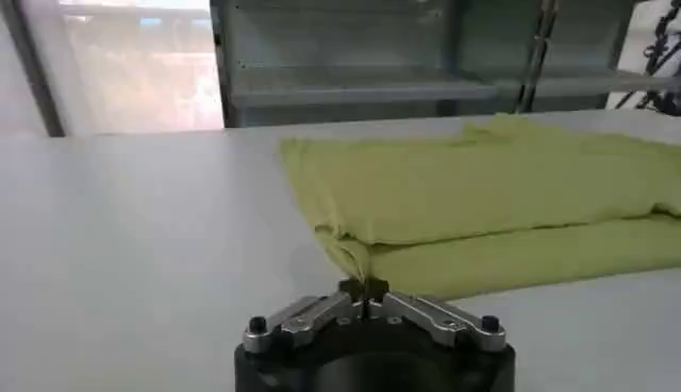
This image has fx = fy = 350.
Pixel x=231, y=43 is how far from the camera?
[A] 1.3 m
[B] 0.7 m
A
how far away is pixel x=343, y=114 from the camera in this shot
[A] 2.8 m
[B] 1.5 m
B
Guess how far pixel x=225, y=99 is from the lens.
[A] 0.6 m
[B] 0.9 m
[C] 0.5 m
B
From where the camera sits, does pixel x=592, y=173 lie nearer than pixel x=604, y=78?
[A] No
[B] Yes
B
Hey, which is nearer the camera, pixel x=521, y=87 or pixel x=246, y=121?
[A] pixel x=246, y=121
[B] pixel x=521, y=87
B
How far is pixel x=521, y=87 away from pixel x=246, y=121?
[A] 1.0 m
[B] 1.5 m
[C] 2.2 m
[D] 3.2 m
A
